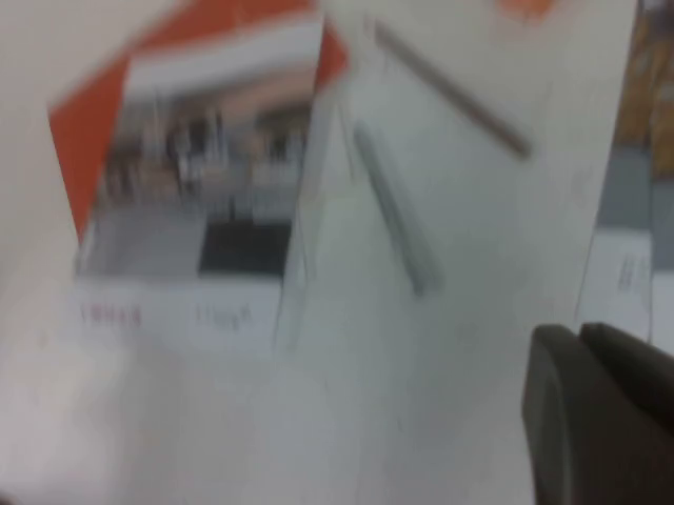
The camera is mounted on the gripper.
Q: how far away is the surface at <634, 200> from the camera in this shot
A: 36.8 cm
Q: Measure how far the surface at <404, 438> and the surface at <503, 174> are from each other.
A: 18.0 cm
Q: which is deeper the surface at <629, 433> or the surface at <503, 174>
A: the surface at <503, 174>
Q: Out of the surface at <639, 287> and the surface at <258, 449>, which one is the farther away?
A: the surface at <258, 449>
